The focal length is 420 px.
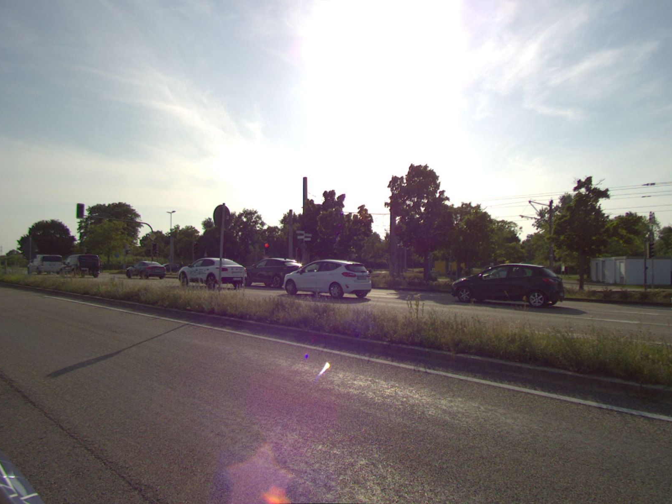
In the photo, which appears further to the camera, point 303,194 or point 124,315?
point 303,194

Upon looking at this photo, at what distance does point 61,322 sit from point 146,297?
8.78ft

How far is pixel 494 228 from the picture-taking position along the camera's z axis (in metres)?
23.2

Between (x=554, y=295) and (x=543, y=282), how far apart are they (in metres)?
0.51

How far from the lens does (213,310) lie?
942cm

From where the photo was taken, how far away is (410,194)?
1155 inches

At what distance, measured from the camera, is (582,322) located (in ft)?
32.4

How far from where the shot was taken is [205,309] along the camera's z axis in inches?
375

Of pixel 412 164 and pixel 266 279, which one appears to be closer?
pixel 266 279

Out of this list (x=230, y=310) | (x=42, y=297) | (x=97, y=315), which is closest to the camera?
(x=230, y=310)

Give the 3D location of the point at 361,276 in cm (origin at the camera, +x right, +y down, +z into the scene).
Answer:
(95, 90, 1543)

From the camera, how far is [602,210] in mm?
22361

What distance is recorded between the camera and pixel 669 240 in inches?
2193

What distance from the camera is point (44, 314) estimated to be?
33.7 feet

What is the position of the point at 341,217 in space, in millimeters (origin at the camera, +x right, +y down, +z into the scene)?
(346, -2282, 28590)

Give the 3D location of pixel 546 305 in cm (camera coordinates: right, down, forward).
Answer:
(687, 168, 1384)

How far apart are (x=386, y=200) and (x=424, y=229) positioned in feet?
11.9

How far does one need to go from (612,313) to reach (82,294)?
56.1ft

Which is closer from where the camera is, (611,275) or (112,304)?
(112,304)

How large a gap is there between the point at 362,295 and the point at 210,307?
811 cm

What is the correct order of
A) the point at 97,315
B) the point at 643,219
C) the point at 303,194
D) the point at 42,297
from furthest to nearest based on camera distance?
1. the point at 303,194
2. the point at 643,219
3. the point at 42,297
4. the point at 97,315

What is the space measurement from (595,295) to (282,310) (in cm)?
1730

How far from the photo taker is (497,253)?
2359 cm
